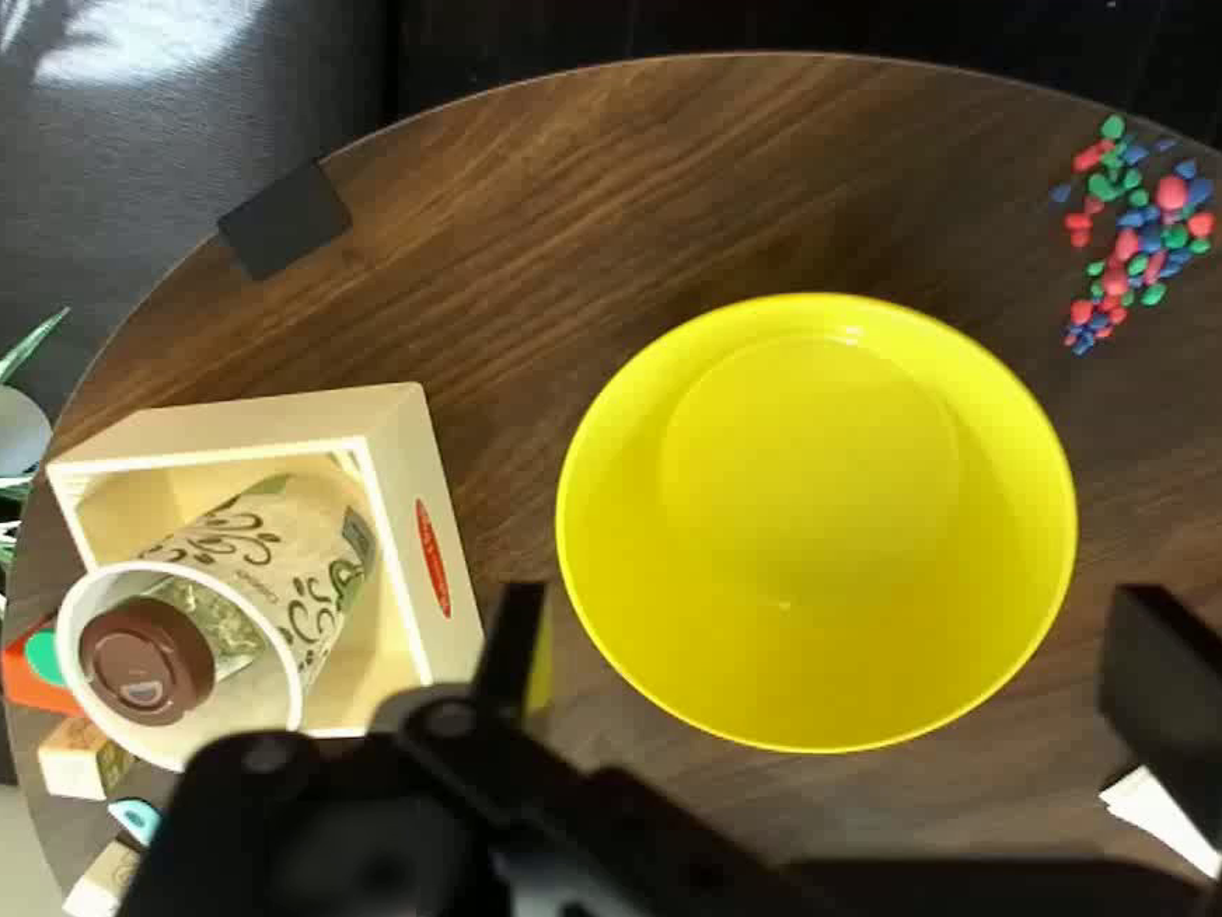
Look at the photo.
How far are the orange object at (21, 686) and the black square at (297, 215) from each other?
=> I'd say 26.7 cm.
